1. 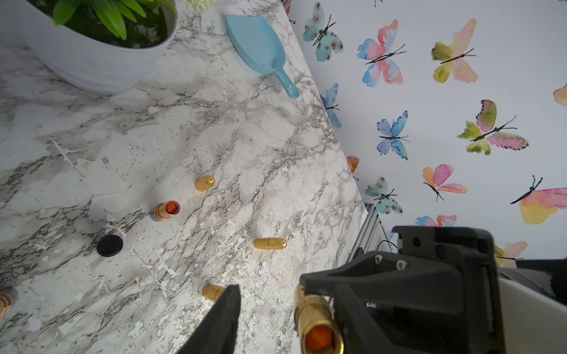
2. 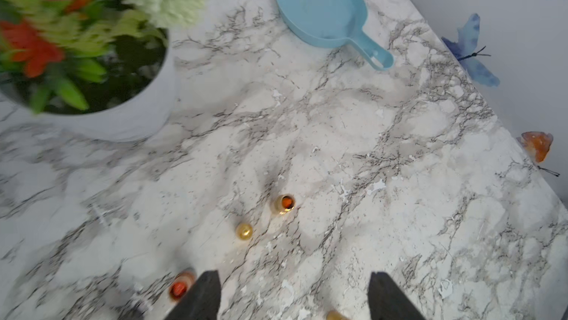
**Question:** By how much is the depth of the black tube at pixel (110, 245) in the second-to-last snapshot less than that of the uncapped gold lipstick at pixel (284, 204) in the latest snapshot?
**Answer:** 0.084 metres

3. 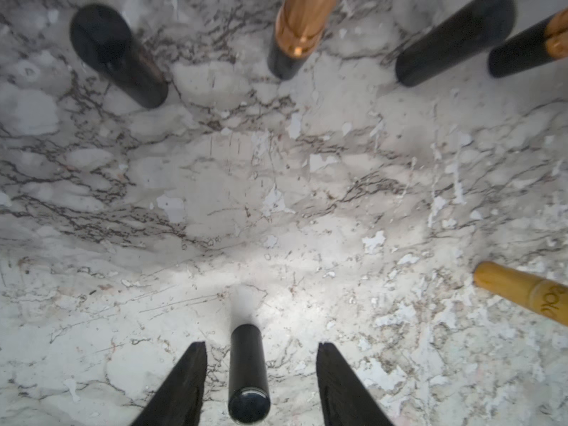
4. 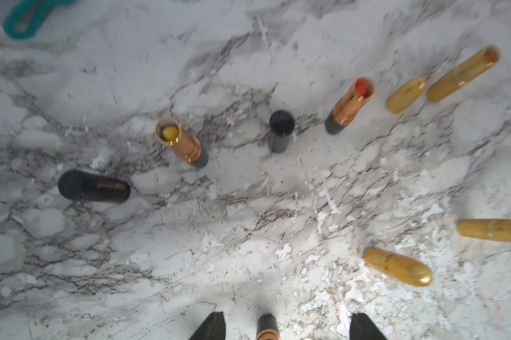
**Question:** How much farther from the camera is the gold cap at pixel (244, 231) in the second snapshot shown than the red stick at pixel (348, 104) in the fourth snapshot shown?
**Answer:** 0.100 metres

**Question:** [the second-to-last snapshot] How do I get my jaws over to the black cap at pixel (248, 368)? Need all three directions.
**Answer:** 0.005 metres left, 0.029 metres down, 0.012 metres forward

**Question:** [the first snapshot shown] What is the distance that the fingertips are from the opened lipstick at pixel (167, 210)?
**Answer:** about 0.184 metres

